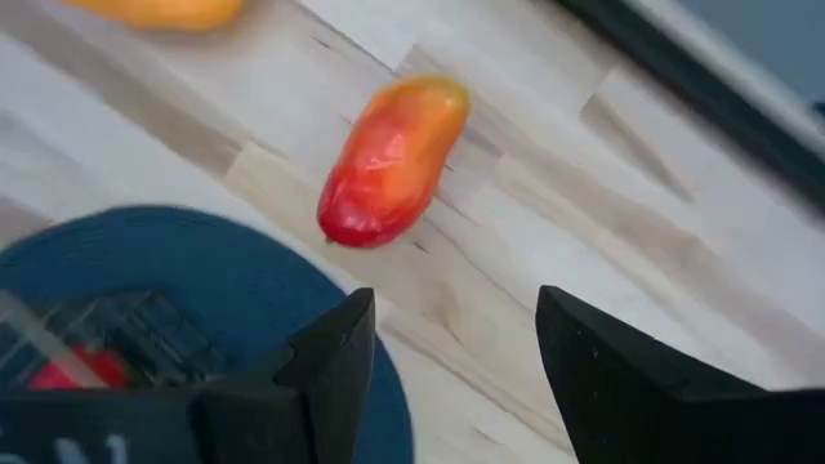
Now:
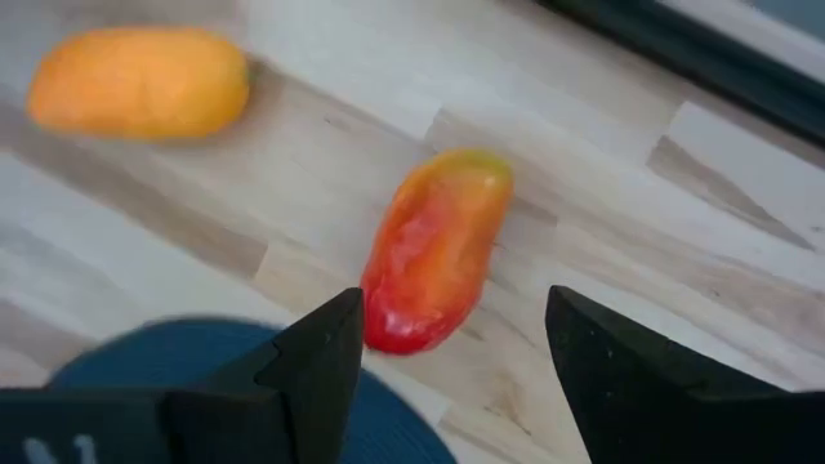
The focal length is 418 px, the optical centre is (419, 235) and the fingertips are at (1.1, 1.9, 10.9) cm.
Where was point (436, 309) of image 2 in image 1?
[389, 208]
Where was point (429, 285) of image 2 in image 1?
[387, 185]
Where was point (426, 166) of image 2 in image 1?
[397, 83]
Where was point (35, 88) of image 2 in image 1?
out of view
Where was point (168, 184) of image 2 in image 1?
[151, 73]
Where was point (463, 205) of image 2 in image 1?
[425, 118]
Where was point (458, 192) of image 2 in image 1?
[422, 107]
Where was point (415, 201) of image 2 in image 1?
[384, 111]
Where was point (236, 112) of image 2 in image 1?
[230, 15]
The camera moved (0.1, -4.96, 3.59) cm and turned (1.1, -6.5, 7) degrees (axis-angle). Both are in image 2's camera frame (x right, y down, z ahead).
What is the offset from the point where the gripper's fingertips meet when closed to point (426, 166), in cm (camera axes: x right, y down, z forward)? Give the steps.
Same point in image 1: (397, 83)
Lens distortion: small
Corrected for the turn = (397, 83) rotated by (-1.1, 6.5, -7) degrees = (427, 93)
Parallax in y = 93 - 166 = -73 px
Pixels from centre = 93 - 235 = -142 px
Depth = (focal length * move down - pixels from centre * move ahead) / parallax = (418 * (-4.96) - (-142) * 3.59) / (-73) = (-2073.28 - (-509.78)) / (-73) = -1563.5 / (-73) = 21.4 cm
Right of the camera = (x - centre x) * depth / focal length = (426 - 419) * 21.4 / 418 = 0.4 cm
Down from the camera = (y - centre y) * depth / focal length = (166 - 235) * 21.4 / 418 = -3.5 cm
From the fingertips = (right, down, depth) - fingertips = (0.4, -3.5, 21.4) - (1.1, 1.9, 10.9) = (-0.7, -5.4, 10.5) cm
Between the fingers? no
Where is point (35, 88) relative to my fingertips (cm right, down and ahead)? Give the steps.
Same point in image 1: out of view, so can't triangulate
Depth ~ 22.1 cm
Right of the camera ~ -20.6 cm
Down from the camera ~ -7.9 cm
From the fingertips = (right, down, depth) - fingertips = (-20.6, -7.9, 22.1) - (1.1, 1.9, 10.9) = (-21.7, -9.8, 11.2) cm
Between the fingers? no
